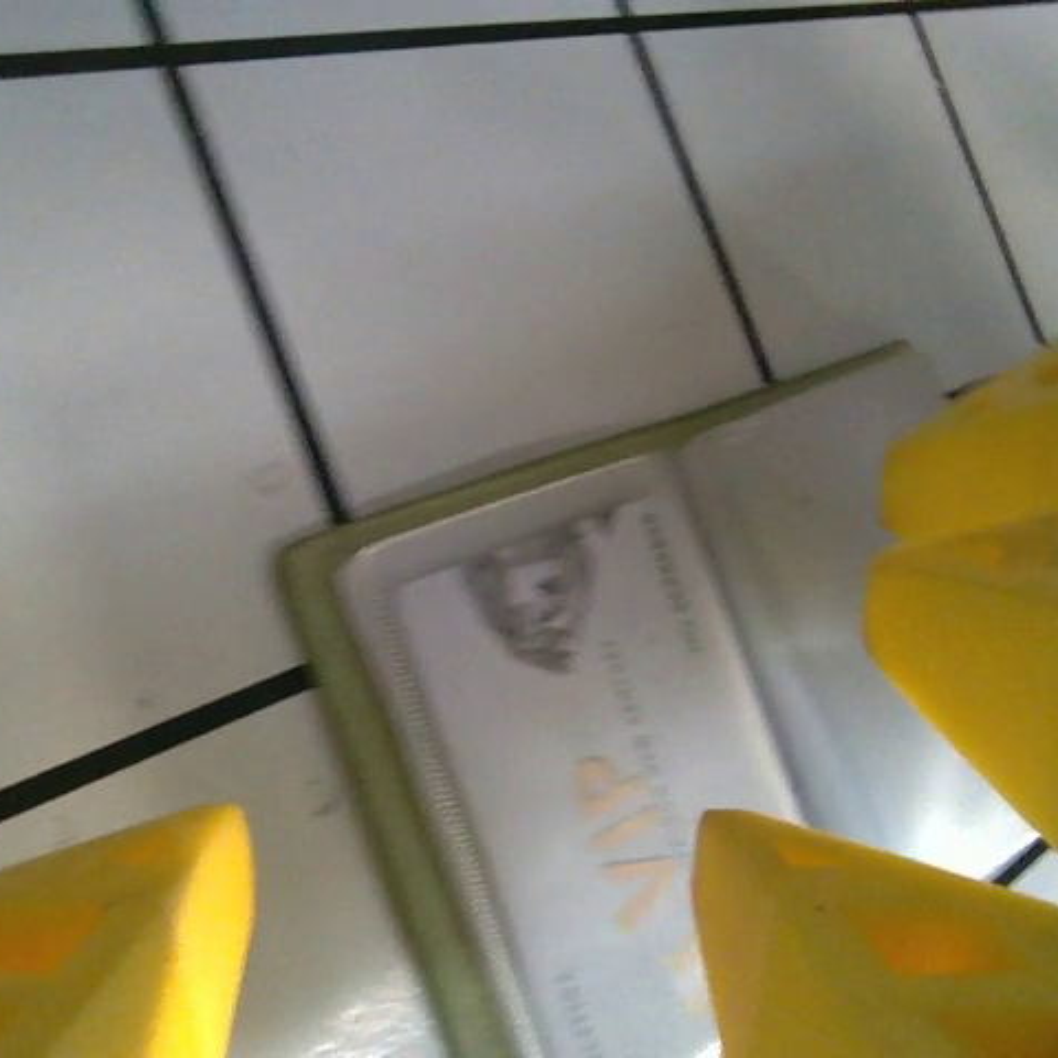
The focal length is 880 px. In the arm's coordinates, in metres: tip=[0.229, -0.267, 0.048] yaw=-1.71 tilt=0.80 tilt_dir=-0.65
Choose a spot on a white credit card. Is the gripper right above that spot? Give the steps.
White credit card: at (616, 706)
Going straight down, the gripper lands at: (346, 816)
Offset right in the image ≈ 0.042 m
Offset up in the image ≈ 0.016 m
Image right, in the arm's axes = (cos(yaw), sin(yaw)) = (cos(-1.71), sin(-1.71)) = (-0.139, -0.990)
Image up, in the arm's axes = (-sin(yaw), cos(yaw)) = (0.990, -0.139)
Move = offset right * image right + offset up * image up = 0.042 * (-0.139, -0.990) + 0.016 * (0.990, -0.139) = (0.010, -0.044) m
Goal = tip + move = (0.229, -0.267) + (0.010, -0.044) = (0.239, -0.311) m
Distance to move = sqrt(0.010^2 + (-0.044)^2) = 0.045 m
Lined up (within 0.02 m)? 0.045 >= 0.02, so no
